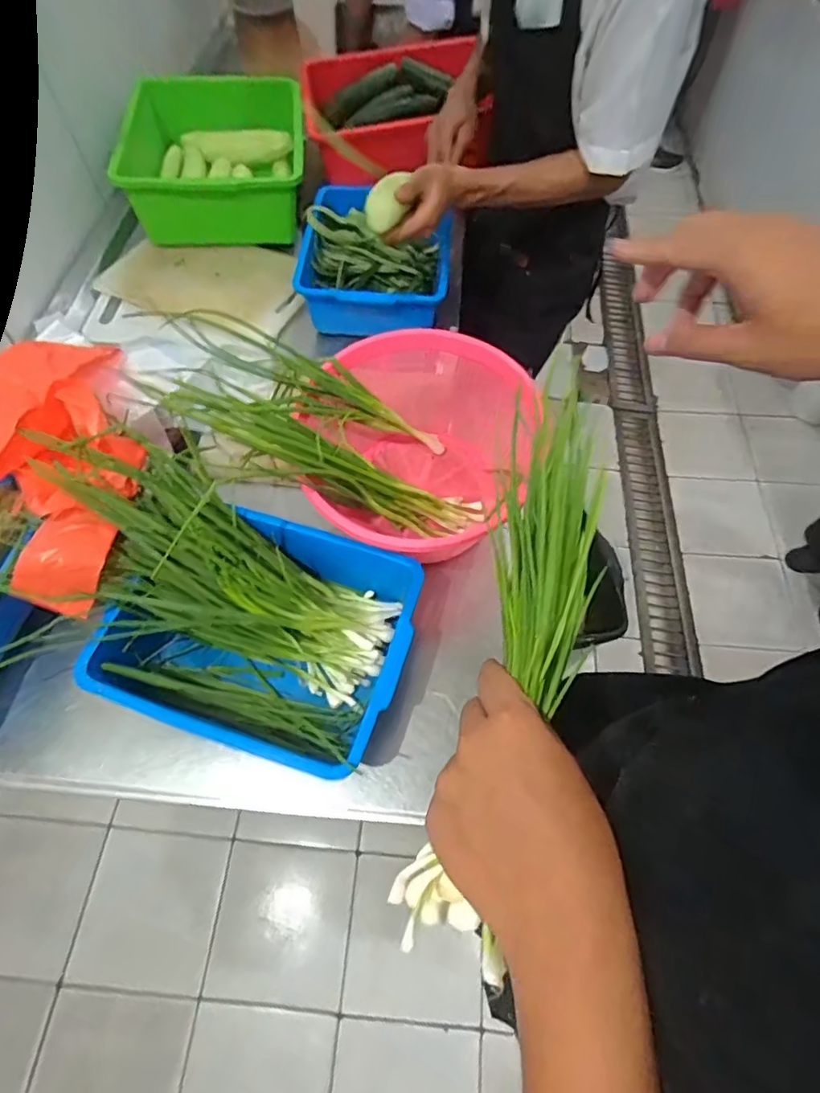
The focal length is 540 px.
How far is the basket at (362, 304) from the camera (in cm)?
91.2
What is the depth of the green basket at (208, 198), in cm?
102.0
